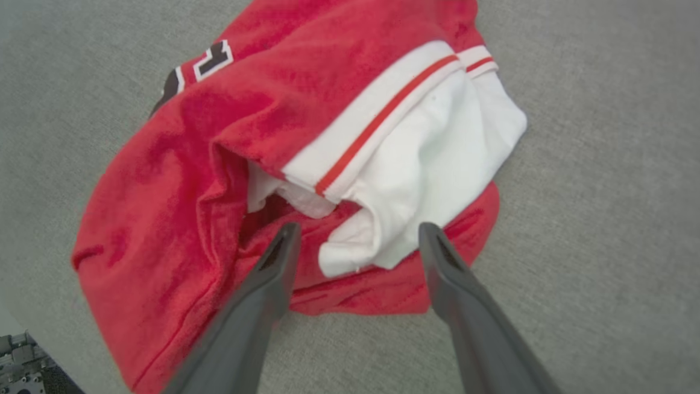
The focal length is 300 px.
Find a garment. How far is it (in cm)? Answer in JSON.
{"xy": [333, 78], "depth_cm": 10.8}
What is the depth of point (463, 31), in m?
0.177
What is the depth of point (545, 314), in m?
0.140
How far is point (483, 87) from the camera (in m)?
0.165
